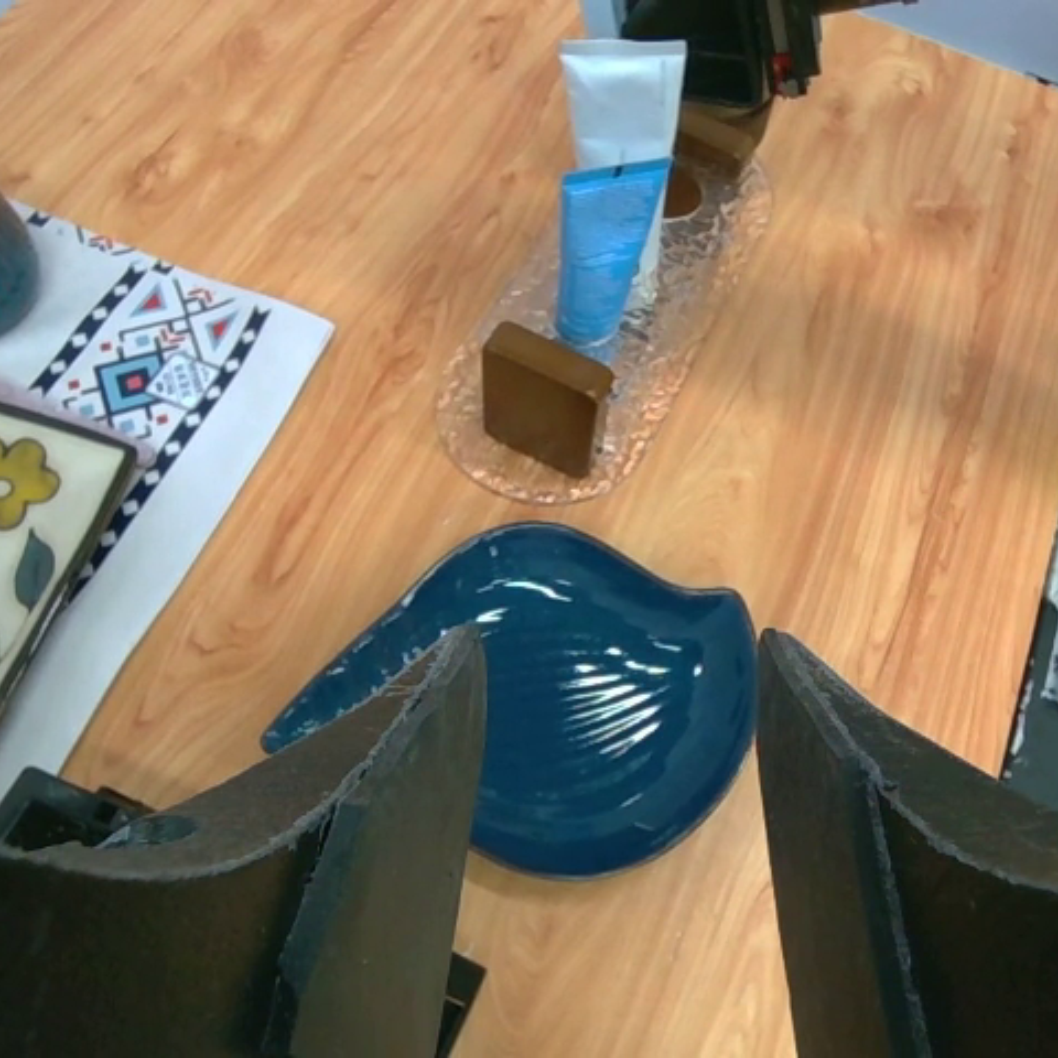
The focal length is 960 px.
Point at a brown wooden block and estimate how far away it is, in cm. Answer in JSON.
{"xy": [543, 380], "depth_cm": 43.0}
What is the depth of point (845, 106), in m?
0.637
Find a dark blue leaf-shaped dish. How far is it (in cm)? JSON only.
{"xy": [620, 651], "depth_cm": 43.4}
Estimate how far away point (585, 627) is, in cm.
43.7
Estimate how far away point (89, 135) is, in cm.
55.4
